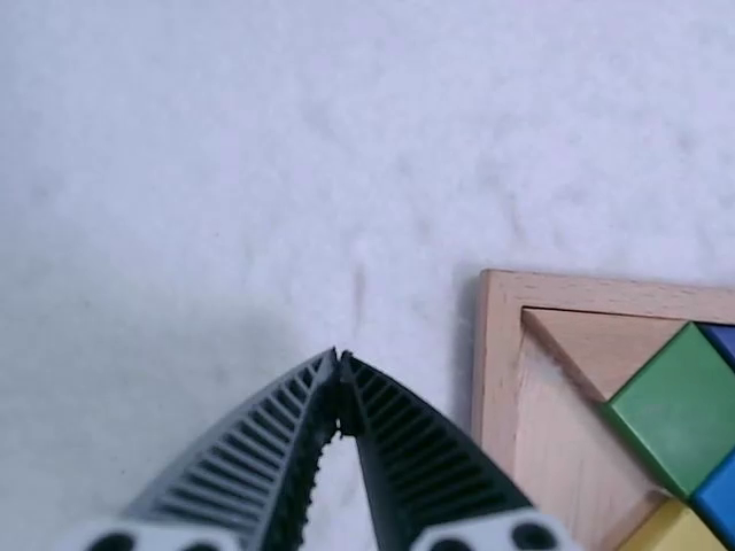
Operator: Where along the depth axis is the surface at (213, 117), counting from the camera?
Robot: 14.4 cm
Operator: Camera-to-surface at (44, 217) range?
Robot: 13.7 cm
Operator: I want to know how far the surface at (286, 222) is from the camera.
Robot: 14.4 cm
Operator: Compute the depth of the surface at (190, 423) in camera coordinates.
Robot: 13.7 cm
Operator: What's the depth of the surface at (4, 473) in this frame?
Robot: 13.1 cm
